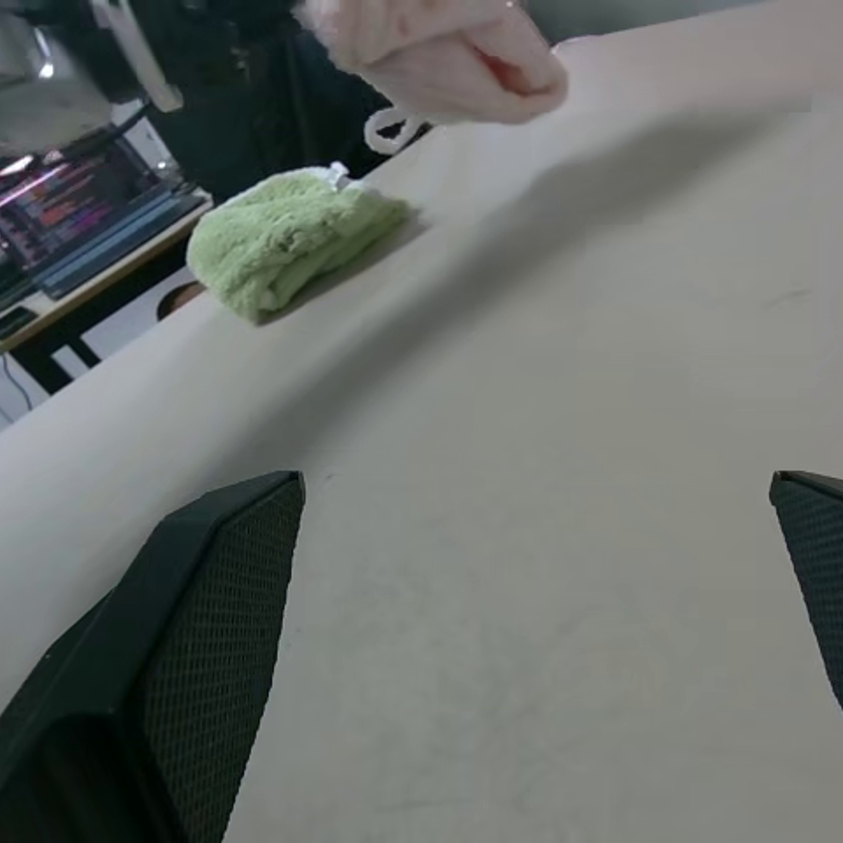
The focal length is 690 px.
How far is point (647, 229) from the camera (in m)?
0.36
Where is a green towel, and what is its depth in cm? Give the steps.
Location: (308, 220)
Edges: (208, 287), (355, 182)
Apparent size = √((355 − 208)² + (287 − 182)²) = 181 px
True size ≈ 13.3 cm
Distance = focal length × true size ÷ apparent size = 690 × 13.3 ÷ 181 = 50.7 cm
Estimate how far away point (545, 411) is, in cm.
27.8
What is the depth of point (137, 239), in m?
1.19
